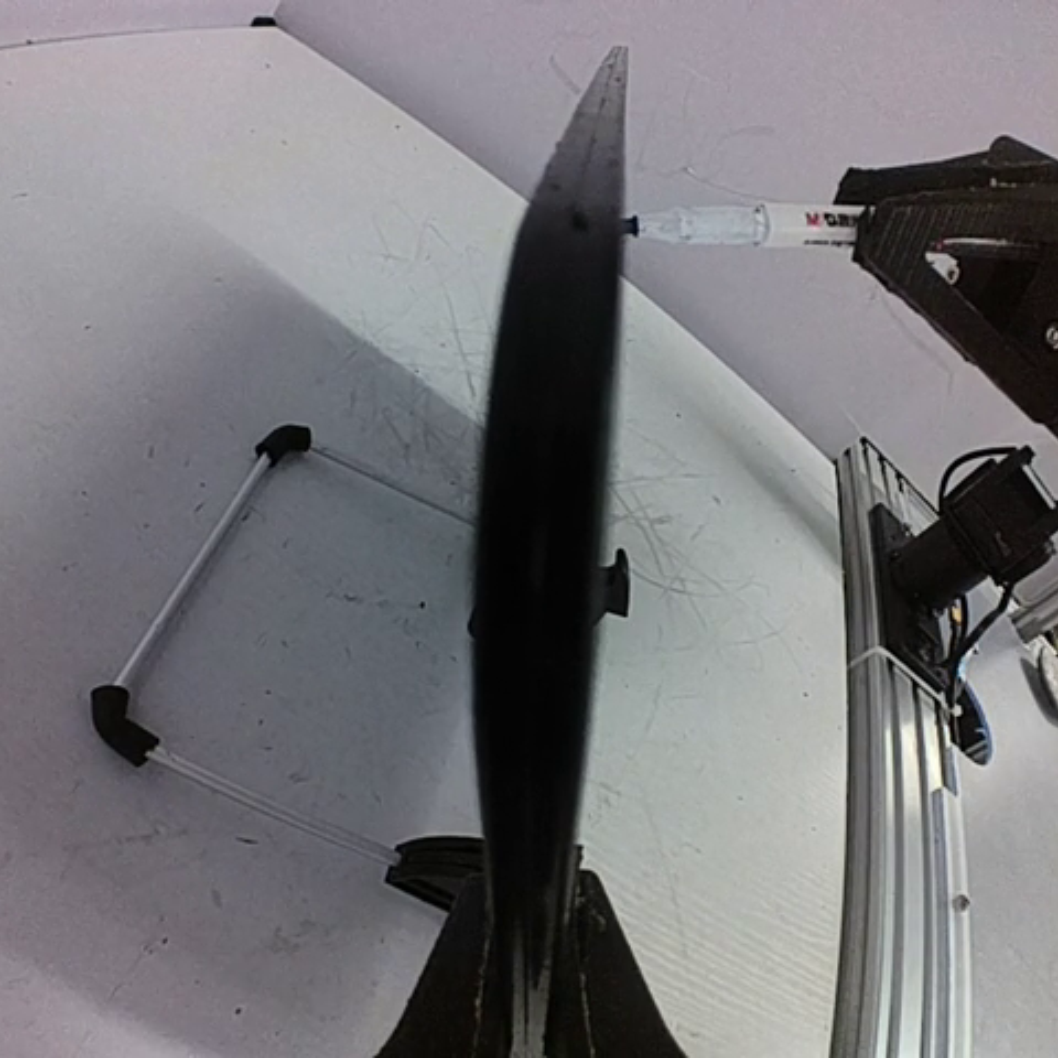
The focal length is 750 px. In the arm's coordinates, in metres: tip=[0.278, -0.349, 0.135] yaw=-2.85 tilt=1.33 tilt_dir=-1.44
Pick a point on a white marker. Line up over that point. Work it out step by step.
White marker: pixel (772, 225)
Where the gripper would land: (277, 1003)
Gap right in the image ≈ 0.020 m
Gap up in the image ≈ 0.127 m
Image right, in the arm's axes = (cos(yaw), sin(yaw)) = (cos(-2.85), sin(-2.85)) = (-0.958, -0.287)
Image up, in the arm's axes = (-sin(yaw), cos(yaw)) = (0.287, -0.958)
Move = gap right × image right + gap up × image up = 0.020 × (-0.958, -0.287) + 0.127 × (0.287, -0.958) = (0.017, -0.127) m
New position = tip + move = (0.278, -0.349) + (0.017, -0.127) = (0.295, -0.476) m
Length of the move = √(0.017² + (-0.127)²) = 0.128 m
Lined up before moving (within 0.02 m)? 0.128 ≥ 0.02, so no
